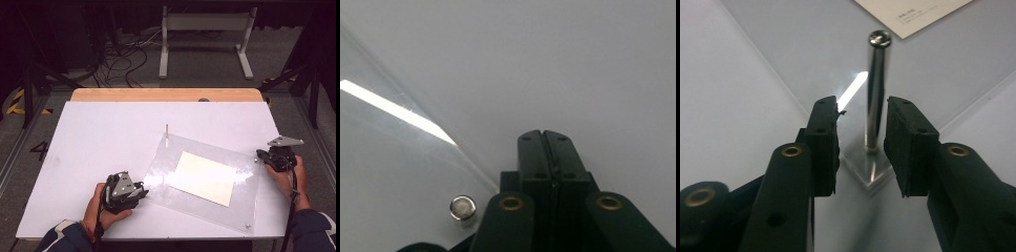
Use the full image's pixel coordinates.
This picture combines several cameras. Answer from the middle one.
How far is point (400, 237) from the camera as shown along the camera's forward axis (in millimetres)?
100

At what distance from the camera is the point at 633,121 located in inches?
5.25

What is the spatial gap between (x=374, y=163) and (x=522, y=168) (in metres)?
0.06

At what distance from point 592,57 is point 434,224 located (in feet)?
0.36

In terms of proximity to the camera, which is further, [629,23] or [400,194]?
[629,23]

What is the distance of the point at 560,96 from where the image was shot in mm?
137

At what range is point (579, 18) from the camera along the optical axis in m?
0.17

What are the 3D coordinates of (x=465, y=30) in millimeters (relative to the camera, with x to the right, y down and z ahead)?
(-22, -49, 153)

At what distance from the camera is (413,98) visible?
0.424ft

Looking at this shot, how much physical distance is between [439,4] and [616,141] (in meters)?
0.12

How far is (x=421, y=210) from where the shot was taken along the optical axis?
105 mm

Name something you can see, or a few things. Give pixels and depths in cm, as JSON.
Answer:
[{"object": "small metal stud", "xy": [462, 210], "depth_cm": 10.5}]

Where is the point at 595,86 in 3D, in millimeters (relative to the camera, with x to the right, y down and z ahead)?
(42, -19, 142)

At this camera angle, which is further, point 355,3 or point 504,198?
point 355,3

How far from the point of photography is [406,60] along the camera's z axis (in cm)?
14.0

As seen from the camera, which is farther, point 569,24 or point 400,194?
point 569,24

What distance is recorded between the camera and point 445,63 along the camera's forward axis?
141mm

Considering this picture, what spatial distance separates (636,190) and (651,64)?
0.237 ft
